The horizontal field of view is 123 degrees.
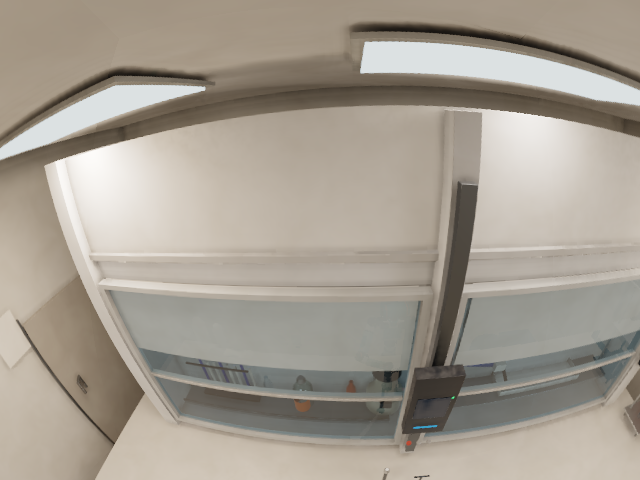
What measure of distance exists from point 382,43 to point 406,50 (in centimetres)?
7.6

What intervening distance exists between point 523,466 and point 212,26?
2.810 m

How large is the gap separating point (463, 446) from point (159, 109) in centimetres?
352.5

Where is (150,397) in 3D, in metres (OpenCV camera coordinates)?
(-1.320, 1.226, 1.827)

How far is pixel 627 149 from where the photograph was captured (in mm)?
781

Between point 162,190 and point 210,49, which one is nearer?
point 210,49

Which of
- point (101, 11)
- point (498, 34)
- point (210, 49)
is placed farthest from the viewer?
point (210, 49)

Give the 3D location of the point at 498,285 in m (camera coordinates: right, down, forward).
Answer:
(0.780, 0.199, 1.128)

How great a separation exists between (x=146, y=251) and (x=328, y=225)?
2.959ft

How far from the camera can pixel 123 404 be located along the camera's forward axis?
2.481 metres

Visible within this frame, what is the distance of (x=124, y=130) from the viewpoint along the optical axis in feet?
9.165

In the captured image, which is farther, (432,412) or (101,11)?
(432,412)

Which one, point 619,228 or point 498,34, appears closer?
point 498,34

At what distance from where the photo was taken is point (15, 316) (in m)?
1.434

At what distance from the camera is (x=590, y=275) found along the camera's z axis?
1.062 m

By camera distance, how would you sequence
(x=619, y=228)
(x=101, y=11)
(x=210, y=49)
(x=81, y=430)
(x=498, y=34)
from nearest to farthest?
(x=101, y=11) < (x=498, y=34) < (x=210, y=49) < (x=619, y=228) < (x=81, y=430)

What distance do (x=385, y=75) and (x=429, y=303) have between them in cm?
135.1

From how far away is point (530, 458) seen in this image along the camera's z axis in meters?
1.378

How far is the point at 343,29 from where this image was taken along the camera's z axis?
0.596 m

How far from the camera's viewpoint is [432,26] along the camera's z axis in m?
0.538

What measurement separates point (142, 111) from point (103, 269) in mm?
1206

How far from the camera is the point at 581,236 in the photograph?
993 mm

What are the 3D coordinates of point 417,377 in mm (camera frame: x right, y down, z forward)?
(418, 590, 1136)
